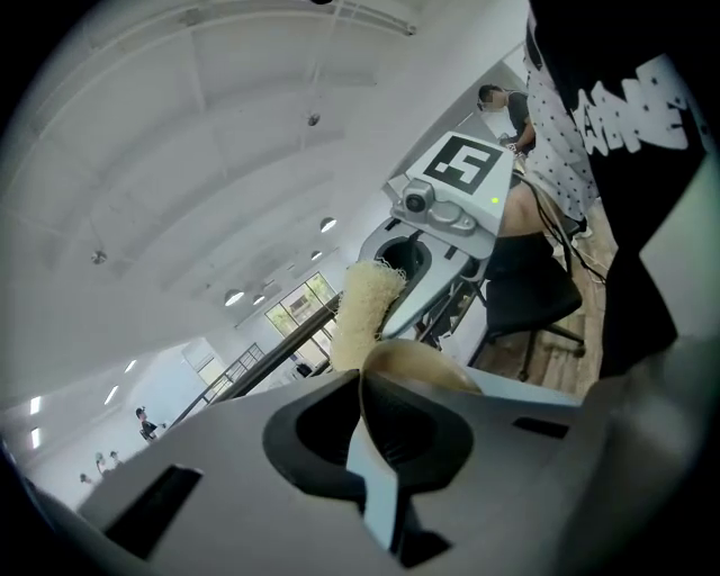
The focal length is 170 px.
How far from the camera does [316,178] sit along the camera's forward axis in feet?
13.907

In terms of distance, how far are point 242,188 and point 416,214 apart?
416.6cm

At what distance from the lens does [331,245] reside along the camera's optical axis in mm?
7743

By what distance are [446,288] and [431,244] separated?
44 mm

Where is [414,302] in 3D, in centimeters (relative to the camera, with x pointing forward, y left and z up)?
(13.7, -4.6, -1.1)

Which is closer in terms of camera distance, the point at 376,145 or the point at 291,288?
the point at 376,145

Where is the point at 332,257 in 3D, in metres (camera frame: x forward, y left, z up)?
(7.840, 1.246, 1.482)

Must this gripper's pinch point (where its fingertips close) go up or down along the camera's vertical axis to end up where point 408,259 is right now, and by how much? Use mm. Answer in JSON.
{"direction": "up", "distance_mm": 84}

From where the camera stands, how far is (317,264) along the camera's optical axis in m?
7.564

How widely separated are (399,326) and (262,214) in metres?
5.021

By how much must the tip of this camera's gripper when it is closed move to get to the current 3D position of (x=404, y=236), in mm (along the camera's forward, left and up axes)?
(51, -37, 105)

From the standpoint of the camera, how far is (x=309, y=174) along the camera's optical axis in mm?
3950

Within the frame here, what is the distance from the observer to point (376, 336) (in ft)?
0.434

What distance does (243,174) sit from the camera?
2581 mm

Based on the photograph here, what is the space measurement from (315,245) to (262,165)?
4647 millimetres

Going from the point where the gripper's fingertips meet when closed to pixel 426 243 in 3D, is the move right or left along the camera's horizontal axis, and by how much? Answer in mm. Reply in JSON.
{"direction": "right", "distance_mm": 56}

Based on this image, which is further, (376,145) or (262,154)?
(376,145)

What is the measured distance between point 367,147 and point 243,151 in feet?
9.525

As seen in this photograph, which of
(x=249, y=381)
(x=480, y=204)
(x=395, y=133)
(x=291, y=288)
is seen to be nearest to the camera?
(x=480, y=204)

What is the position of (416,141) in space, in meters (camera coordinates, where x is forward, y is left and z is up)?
(2.806, -1.203, 3.084)

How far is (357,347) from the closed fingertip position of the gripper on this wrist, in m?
0.023

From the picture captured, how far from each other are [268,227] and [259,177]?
1833 mm

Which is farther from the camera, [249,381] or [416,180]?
[249,381]

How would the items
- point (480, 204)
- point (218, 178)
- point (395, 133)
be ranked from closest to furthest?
1. point (480, 204)
2. point (218, 178)
3. point (395, 133)

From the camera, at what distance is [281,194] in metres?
3.854

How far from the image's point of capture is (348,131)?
11.173 ft

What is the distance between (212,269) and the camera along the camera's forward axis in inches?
155.86
